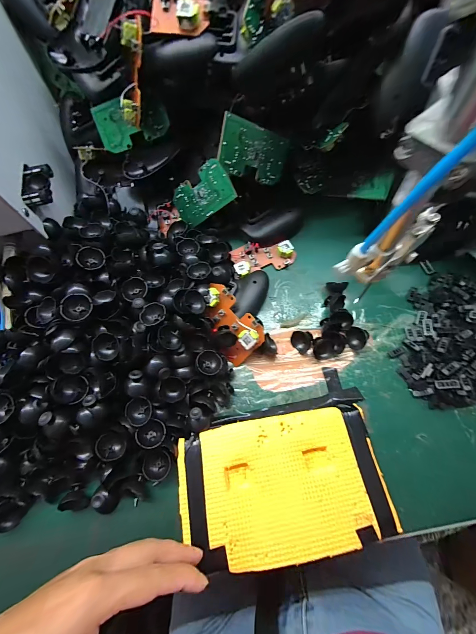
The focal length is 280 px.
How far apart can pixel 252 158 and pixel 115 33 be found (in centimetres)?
17.6

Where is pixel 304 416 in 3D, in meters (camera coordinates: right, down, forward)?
(0.068, 0.103, 0.287)

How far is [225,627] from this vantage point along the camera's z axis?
0.334 metres

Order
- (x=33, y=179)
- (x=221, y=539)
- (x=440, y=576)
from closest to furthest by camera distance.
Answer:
(x=221, y=539) → (x=33, y=179) → (x=440, y=576)

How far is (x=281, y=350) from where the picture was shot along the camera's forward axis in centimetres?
33.5

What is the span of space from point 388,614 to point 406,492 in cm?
21.3

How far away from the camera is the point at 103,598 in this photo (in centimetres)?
16.6

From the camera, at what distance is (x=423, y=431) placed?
291mm

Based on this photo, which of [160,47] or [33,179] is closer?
[160,47]

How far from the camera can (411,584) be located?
0.386m

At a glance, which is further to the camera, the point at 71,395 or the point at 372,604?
the point at 372,604

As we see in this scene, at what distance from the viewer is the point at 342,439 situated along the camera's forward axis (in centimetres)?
27.7

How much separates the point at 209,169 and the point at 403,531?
0.431 metres

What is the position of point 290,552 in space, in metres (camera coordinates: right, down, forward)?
(0.047, 0.209, 0.246)

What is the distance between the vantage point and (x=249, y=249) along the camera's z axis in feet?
1.237

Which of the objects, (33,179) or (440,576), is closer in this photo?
(33,179)

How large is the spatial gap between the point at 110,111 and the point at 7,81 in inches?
4.39

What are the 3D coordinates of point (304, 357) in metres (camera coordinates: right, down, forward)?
(0.079, 0.048, 0.331)

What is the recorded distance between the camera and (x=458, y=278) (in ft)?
1.141

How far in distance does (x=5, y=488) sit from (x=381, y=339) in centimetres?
43.4

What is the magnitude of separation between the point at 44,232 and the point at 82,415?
0.213 meters

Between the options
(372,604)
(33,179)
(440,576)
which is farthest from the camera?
(440,576)

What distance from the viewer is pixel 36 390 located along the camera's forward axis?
272 millimetres
